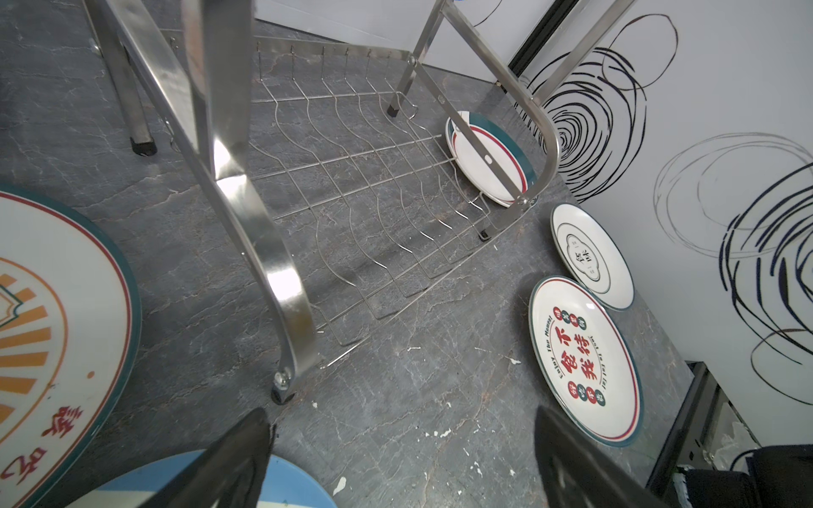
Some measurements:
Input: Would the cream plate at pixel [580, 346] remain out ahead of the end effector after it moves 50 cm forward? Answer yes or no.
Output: No
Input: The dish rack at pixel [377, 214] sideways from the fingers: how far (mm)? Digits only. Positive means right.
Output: -28
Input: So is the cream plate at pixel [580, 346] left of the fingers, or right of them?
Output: right
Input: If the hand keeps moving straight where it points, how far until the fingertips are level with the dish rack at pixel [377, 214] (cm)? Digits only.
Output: 26
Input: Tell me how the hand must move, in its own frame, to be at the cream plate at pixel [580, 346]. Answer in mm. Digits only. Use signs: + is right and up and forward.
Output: 247, -191, 237
